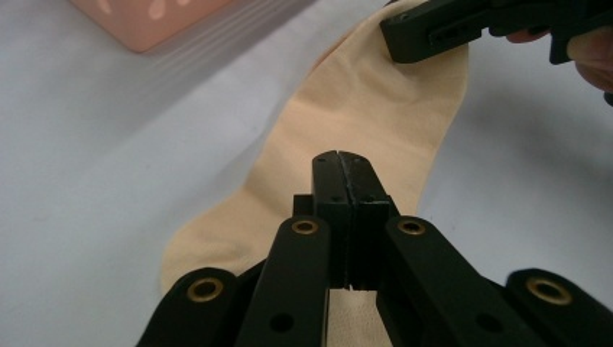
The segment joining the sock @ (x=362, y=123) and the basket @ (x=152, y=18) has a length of 10.7 cm.
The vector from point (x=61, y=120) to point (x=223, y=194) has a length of 7.0 cm.
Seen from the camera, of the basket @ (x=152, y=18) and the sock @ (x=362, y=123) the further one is the sock.
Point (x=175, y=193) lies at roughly 12.7 cm from the camera.
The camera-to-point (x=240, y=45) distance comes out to 16.6 cm.
